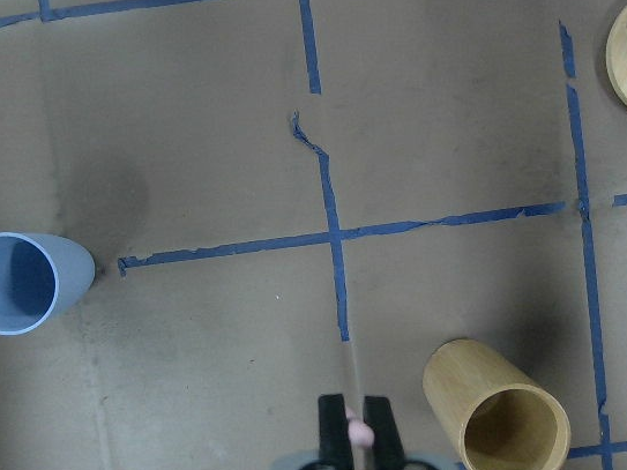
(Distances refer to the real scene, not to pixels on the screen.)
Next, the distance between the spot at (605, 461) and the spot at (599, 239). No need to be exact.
Estimated: 0.22 metres.

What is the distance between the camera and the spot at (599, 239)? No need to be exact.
Depth: 0.50 metres.

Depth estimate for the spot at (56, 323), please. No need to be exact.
Looks like 0.51 metres.

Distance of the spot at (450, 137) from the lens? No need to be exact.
0.50 metres.

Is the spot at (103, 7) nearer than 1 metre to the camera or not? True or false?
true

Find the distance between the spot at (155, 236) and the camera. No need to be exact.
Depth: 0.51 metres.

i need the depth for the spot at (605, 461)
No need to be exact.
I'd estimate 0.51 metres.

